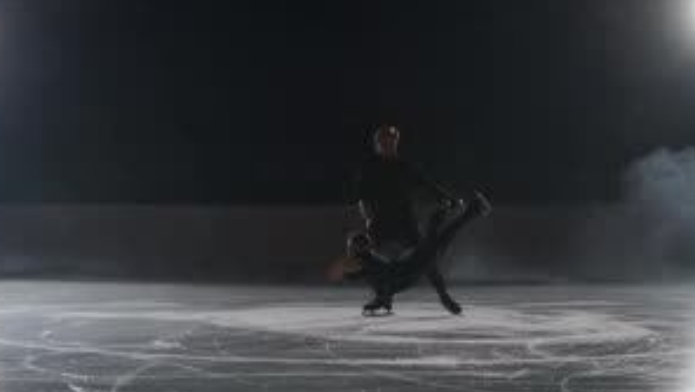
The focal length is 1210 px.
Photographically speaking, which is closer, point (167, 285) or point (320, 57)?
point (167, 285)

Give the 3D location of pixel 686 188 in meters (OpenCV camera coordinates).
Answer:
(5.41, -0.12, 19.60)

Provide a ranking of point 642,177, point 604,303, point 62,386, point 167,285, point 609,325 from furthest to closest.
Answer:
1. point 642,177
2. point 167,285
3. point 604,303
4. point 609,325
5. point 62,386

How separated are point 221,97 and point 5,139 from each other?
3.71 metres

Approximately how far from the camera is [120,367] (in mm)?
8643

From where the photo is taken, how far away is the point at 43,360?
896 centimetres

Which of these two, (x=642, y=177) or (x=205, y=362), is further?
(x=642, y=177)

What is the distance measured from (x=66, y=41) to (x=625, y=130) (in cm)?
957

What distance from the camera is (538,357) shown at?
362 inches

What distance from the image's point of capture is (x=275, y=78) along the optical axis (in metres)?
20.7

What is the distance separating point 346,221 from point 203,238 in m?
2.18

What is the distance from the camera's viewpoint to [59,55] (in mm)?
20584

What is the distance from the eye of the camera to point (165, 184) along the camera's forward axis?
67.0 feet

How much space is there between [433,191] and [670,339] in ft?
7.75

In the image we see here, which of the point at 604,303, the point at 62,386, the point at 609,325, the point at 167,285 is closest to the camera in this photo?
the point at 62,386

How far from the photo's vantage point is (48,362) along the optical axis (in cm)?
883

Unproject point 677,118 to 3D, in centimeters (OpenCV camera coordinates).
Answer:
(545, -129, 2023)

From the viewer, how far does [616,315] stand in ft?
41.3

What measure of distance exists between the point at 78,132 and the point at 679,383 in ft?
47.0

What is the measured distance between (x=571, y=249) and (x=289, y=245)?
4.26 m

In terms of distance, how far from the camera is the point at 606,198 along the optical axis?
20271mm

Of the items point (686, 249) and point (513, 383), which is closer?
point (513, 383)

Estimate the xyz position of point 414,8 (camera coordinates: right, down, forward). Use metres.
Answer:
(1.15, -3.22, 20.72)
